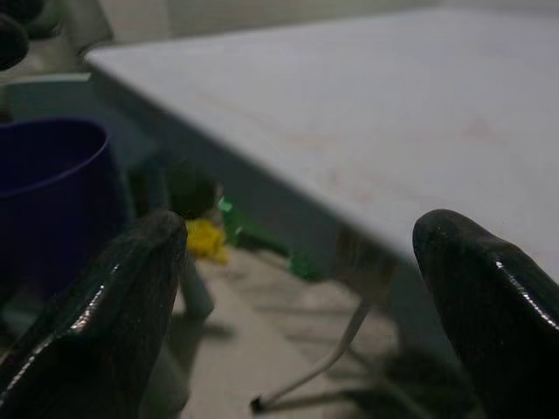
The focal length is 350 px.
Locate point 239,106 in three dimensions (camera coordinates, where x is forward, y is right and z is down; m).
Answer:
(0.267, -0.030, -0.074)

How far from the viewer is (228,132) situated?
23.0cm

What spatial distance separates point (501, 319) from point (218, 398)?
2.955 feet

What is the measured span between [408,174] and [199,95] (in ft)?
0.609

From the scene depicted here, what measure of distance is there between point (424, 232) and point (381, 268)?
2.33 inches

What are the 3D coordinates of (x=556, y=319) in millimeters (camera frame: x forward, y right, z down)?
(57, 45, 19)

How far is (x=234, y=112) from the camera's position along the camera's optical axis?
257 millimetres

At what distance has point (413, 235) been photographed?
0.106 meters

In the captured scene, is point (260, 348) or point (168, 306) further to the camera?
point (260, 348)

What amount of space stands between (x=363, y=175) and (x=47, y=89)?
92.9 cm

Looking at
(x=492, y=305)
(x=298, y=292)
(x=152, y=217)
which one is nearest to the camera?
(x=492, y=305)

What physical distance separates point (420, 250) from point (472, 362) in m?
0.032

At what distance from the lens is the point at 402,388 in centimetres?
84.0

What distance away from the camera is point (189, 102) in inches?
10.94

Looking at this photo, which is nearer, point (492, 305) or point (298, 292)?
point (492, 305)

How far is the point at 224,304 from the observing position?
105.6 cm

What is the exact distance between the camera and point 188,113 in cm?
26.2

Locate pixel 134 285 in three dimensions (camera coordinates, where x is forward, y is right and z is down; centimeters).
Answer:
(6.5, -2.7, 1.5)

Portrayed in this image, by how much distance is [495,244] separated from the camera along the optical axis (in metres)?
0.073

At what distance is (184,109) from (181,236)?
196 mm

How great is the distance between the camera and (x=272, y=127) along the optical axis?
232 millimetres

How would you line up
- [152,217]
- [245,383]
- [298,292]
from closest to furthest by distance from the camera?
[152,217] → [245,383] → [298,292]

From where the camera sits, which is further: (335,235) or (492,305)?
(335,235)
